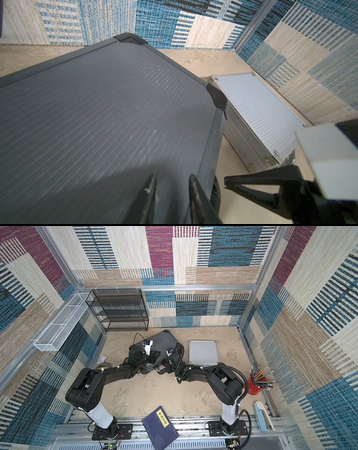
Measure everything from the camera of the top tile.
[INFO] the silver case near [258, 108] fingertip range: 10.4 inches
